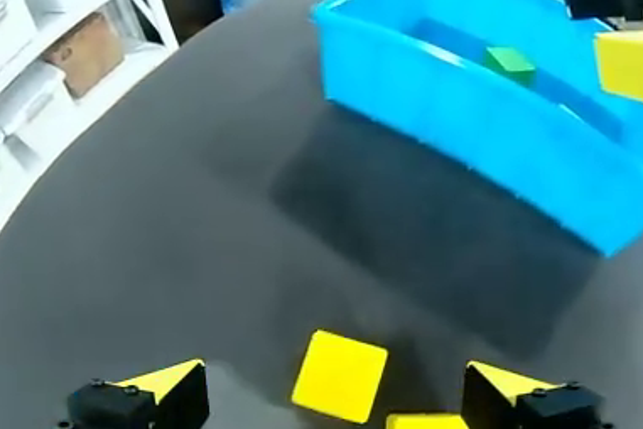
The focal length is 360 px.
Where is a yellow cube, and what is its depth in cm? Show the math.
Location: (341, 372)
Edge pixels: (302, 365), (377, 387)
Size in the image = sqrt((377 - 302)^2 + (387 - 365)^2) = 78 px
True size: about 3.0 cm
Distance = focal length * true size / size in the image = 360 * 3.0 / 78 = 13.8 cm
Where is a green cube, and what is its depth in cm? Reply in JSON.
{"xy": [507, 61], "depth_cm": 20.4}
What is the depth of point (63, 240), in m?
0.19
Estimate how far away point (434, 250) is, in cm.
18.5
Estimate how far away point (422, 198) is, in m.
0.20
